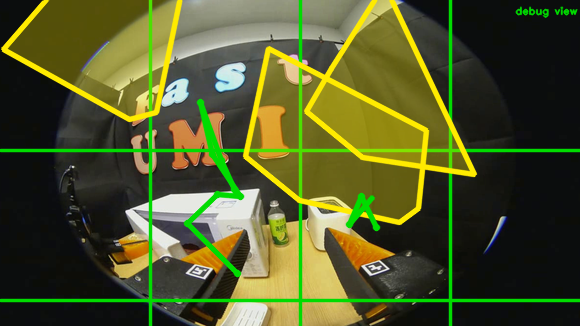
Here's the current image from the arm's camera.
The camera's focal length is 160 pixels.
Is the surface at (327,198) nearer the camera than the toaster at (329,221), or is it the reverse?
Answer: It looks like the toaster at (329,221) is nearer.
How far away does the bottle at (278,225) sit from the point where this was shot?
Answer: About 46.2 centimeters from the camera.
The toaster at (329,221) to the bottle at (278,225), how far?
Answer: About 16.5 centimeters, straight-line.
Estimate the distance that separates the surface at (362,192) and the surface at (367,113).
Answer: My estimate is 51.5 centimeters.
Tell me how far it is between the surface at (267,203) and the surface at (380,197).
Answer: approx 60.3 centimeters
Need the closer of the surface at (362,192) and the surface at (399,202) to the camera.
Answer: The surface at (399,202), it seems.
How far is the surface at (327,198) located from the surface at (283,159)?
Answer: I get 30.9 centimeters.
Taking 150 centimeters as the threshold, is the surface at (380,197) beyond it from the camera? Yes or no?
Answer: No.
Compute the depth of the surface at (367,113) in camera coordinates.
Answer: Roughly 78.8 centimeters from the viewpoint.
